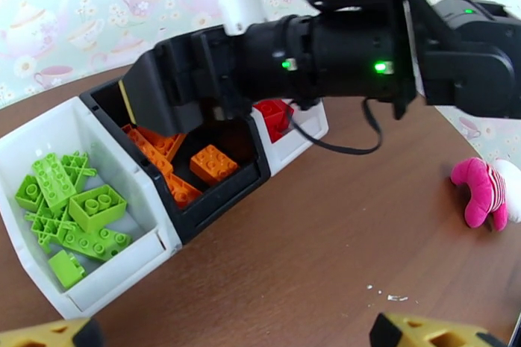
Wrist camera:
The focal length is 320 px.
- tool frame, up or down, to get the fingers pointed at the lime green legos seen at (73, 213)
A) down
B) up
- A
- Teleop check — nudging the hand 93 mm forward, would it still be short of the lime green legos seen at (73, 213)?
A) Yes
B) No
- A
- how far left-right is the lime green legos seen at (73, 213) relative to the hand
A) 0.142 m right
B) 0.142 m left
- B
